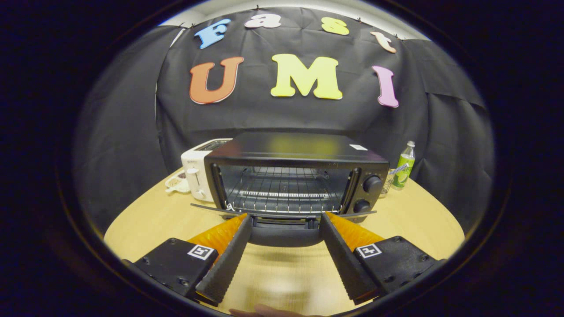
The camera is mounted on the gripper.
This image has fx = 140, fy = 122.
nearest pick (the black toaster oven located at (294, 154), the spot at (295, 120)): black toaster oven located at (294, 154)
